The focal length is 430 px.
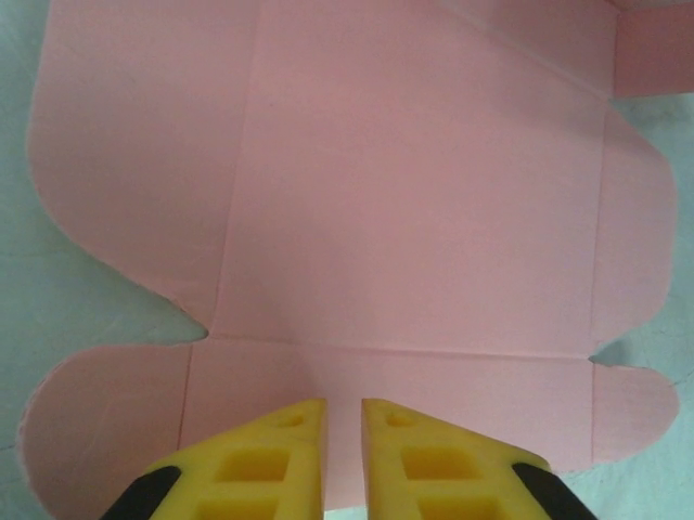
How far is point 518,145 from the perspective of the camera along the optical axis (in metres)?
0.143

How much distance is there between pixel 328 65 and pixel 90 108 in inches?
2.22

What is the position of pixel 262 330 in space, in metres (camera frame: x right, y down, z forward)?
(-0.018, 0.016, 0.100)

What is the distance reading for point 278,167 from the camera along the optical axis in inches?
4.03

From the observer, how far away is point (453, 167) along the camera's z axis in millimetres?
129

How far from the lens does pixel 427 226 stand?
0.124m

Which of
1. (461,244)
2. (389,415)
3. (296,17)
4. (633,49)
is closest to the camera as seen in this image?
(389,415)

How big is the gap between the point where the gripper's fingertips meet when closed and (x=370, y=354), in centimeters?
2.5

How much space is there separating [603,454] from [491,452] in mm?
136

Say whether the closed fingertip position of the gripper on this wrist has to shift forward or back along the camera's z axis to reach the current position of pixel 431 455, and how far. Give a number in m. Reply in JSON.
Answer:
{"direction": "back", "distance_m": 0.022}

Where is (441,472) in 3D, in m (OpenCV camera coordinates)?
(0.017, 0.036, 0.072)

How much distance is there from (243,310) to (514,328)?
0.302 feet

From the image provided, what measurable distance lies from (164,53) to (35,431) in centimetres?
8.0

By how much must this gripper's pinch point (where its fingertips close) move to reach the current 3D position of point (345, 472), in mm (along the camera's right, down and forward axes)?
(0, 20, 18)

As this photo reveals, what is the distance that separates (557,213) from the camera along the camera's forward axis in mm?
153

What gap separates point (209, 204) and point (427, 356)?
0.074m

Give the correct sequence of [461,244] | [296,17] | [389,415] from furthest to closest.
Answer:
[461,244] → [296,17] → [389,415]

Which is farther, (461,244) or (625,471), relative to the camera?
(625,471)

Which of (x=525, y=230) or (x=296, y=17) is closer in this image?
(x=296, y=17)

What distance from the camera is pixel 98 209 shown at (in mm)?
84

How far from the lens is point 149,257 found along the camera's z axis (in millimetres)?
88

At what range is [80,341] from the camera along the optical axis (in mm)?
82

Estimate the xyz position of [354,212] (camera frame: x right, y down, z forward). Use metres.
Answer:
(0.003, -0.013, 0.112)

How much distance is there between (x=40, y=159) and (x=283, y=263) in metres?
0.053

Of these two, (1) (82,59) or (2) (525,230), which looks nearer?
(1) (82,59)

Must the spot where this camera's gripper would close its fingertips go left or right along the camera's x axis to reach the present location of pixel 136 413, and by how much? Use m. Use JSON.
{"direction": "left", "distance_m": 0.043}

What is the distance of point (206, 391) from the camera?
94 millimetres
